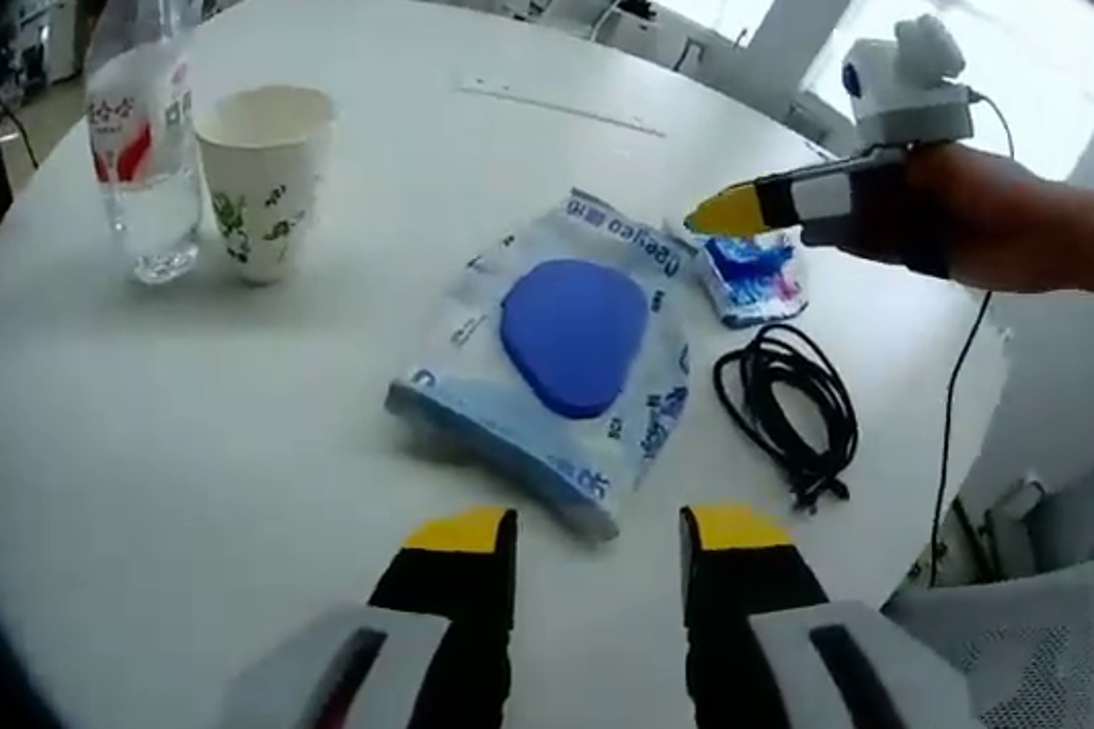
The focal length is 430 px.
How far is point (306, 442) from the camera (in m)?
0.133
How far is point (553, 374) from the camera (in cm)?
19.5
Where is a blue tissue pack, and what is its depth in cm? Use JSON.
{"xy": [579, 452], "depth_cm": 17.5}
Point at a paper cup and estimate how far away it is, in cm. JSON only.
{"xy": [261, 175], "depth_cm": 12.3}
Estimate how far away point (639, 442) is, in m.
0.192
